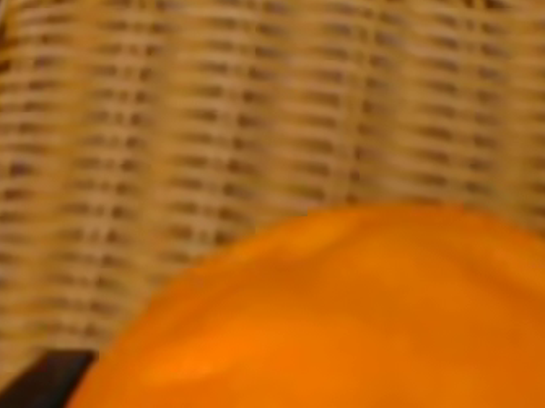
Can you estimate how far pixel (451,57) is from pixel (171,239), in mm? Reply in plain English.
Estimated: 80 mm.
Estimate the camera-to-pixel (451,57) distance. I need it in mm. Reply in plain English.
Roughly 234 mm from the viewpoint.
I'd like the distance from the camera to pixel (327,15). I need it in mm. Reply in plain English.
Looks like 235 mm.
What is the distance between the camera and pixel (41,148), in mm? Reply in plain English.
Looks like 235 mm.
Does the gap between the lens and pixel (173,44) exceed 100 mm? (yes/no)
yes
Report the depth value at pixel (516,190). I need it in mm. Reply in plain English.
That's 230 mm.
